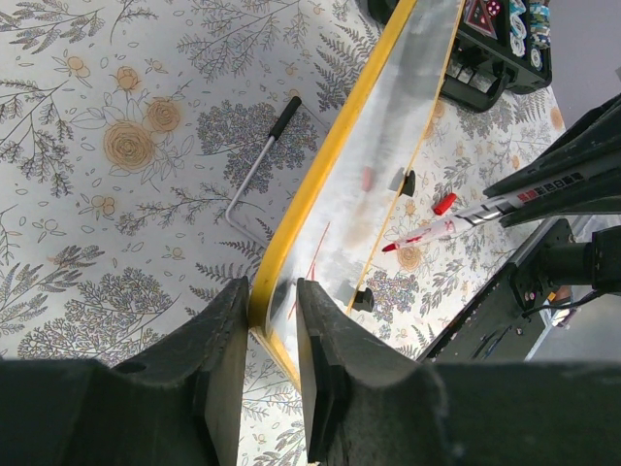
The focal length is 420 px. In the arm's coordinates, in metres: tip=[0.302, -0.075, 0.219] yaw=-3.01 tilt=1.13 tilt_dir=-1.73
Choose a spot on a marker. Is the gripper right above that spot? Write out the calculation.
Marker: pixel (504, 204)
Spot straight below the gripper: (275, 289)
Gap right in the image: about 0.115 m
Gap up in the image: about 0.042 m
Image right, in the arm's axes = (cos(yaw), sin(yaw)) = (cos(-3.01), sin(-3.01)) = (-0.991, -0.131)
Image up, in the arm's axes = (-sin(yaw), cos(yaw)) = (0.131, -0.991)
Move = gap right * image right + gap up * image up = 0.115 * (-0.991, -0.131) + 0.042 * (0.131, -0.991) = (-0.108, -0.057) m
New position = tip + move = (0.302, -0.075) + (-0.108, -0.057) = (0.194, -0.132) m
Length of the move = sqrt((-0.108)^2 + (-0.057)^2) = 0.122 m
Lined up (within 0.02 m)? 0.122 >= 0.02, so no
